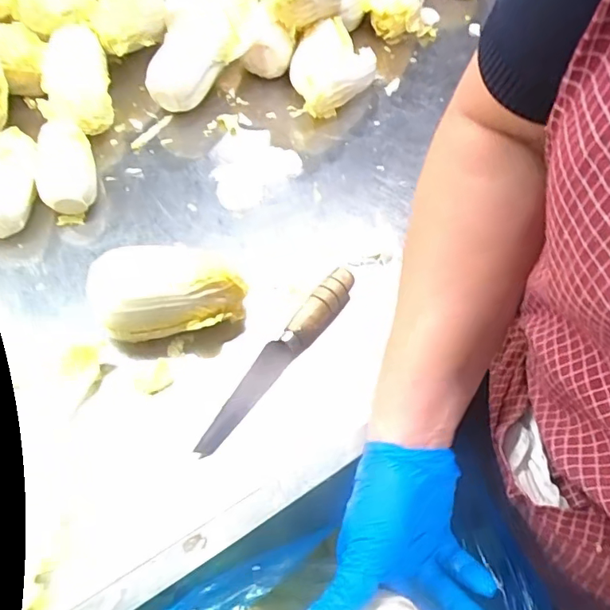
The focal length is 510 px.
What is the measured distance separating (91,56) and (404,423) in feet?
1.72

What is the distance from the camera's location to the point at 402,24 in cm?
70.1

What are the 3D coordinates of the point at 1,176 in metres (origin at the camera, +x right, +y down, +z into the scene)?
(-0.296, -0.125, 0.493)

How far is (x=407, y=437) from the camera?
0.32m

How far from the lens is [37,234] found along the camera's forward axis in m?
0.49

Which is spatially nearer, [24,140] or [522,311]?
[522,311]

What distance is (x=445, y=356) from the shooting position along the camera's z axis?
0.32 meters

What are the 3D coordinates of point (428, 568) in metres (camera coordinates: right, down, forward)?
(0.080, 0.171, 0.327)

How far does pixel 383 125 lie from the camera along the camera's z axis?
0.62m

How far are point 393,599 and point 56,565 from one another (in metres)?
0.22

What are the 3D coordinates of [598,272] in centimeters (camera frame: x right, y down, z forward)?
(11.5, -1.3, 19.8)

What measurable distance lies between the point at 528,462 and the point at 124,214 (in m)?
0.43

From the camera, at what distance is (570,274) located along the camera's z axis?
21.8 cm

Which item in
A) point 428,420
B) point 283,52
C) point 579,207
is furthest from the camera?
point 283,52

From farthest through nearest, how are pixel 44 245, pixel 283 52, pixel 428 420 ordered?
1. pixel 283 52
2. pixel 44 245
3. pixel 428 420

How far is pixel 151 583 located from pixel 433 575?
0.590 feet

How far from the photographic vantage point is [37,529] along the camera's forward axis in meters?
0.35

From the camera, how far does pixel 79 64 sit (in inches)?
21.35

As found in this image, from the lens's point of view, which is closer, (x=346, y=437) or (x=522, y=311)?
(x=522, y=311)

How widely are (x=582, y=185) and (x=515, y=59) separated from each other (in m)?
0.16

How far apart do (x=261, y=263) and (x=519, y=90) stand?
0.868 feet

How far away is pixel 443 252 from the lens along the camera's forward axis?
320 millimetres
